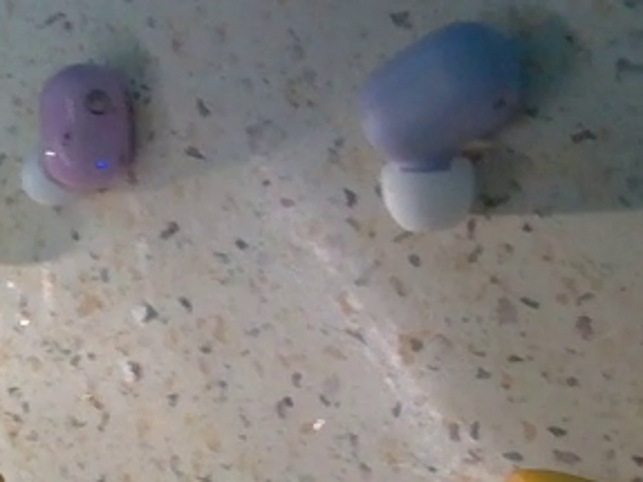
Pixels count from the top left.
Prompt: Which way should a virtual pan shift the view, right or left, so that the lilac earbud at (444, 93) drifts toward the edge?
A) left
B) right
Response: A)

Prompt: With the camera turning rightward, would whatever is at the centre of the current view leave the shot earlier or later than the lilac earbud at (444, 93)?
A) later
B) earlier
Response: B)

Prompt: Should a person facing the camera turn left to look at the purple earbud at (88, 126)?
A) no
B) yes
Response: A)

